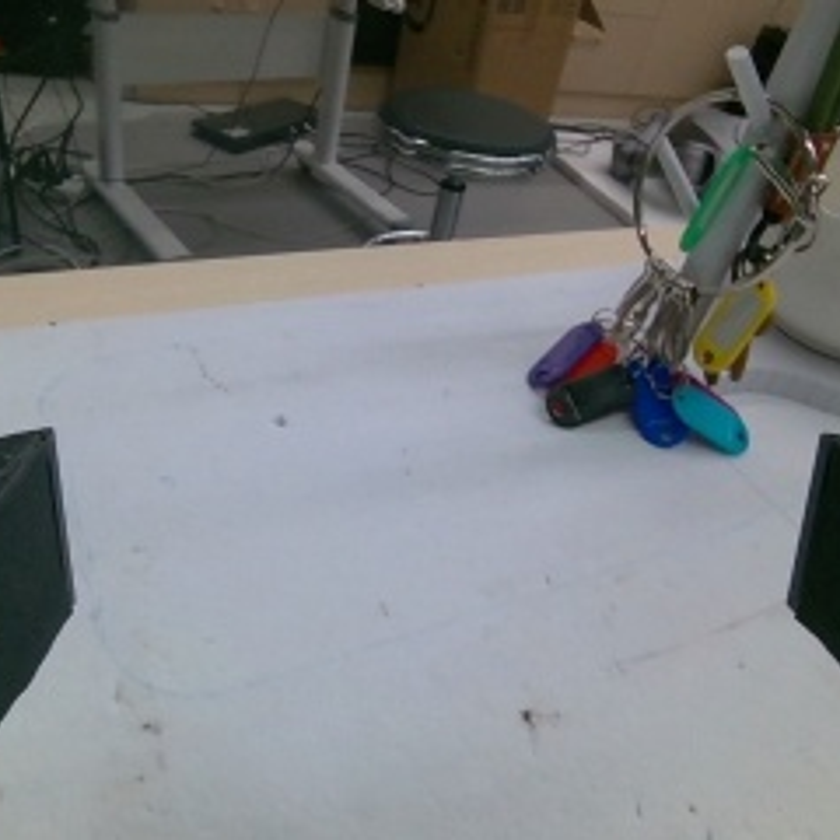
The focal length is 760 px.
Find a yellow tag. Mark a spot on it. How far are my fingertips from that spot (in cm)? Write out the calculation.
Where the fingertips would meet: at (418, 470), depth: about 11.4 cm
Yellow tag: at (736, 320), depth: about 33.4 cm
Ahead = object depth - fingertip depth = 33.4 - 11.4 = 22.0 cm
Right of the fingertips: about 15.9 cm
Down from the fingertips: about -5.1 cm
Distance = sqrt(ahead^2 + right^2 + down^2) = sqrt(22.0^2 + 15.9^2 + (-5.1)^2) = 27.6 cm
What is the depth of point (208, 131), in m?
2.23
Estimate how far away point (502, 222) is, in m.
2.09
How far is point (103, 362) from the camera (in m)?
0.34
